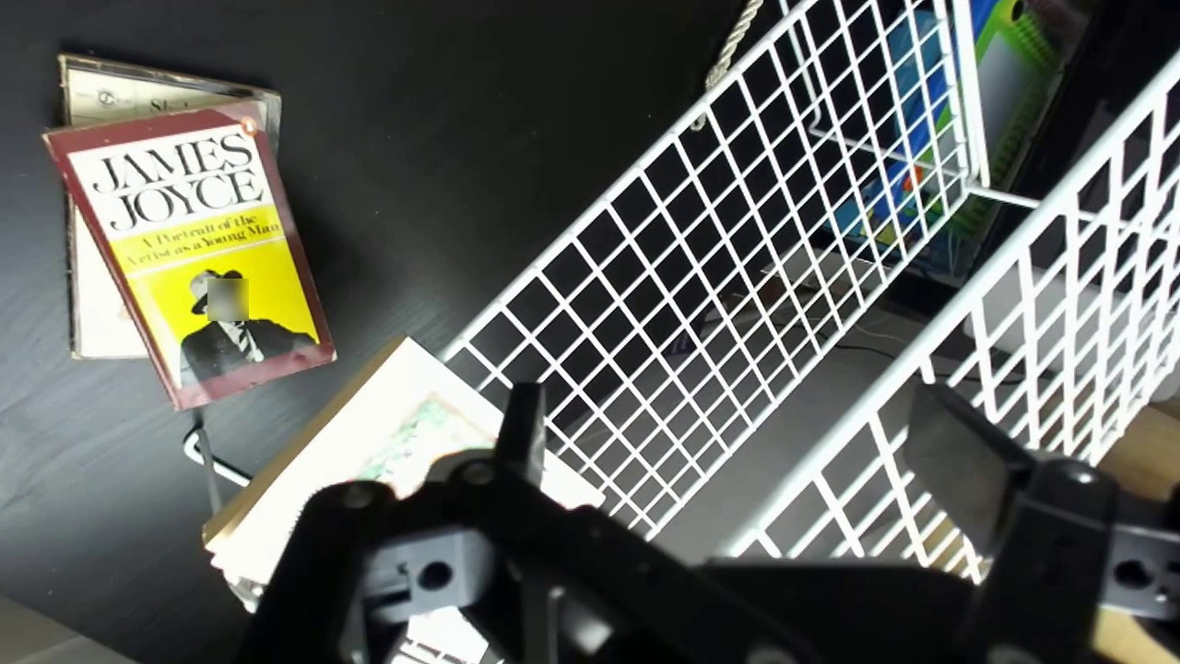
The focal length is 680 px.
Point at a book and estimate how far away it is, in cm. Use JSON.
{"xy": [173, 185], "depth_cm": 39.6}
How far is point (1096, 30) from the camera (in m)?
0.80
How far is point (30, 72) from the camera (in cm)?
36.4
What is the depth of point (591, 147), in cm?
57.2
